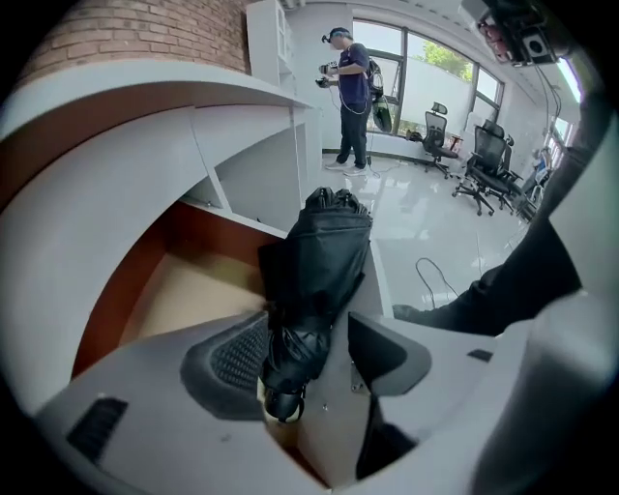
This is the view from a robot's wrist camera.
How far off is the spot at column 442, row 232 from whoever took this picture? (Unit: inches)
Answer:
40 inches
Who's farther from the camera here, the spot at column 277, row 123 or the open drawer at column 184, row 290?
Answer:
the spot at column 277, row 123
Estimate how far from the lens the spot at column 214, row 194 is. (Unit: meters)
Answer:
0.15 meters
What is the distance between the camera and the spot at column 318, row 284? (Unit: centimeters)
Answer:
12 centimeters
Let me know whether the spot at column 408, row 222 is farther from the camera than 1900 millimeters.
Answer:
no
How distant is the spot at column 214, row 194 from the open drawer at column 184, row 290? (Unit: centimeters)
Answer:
14 centimeters
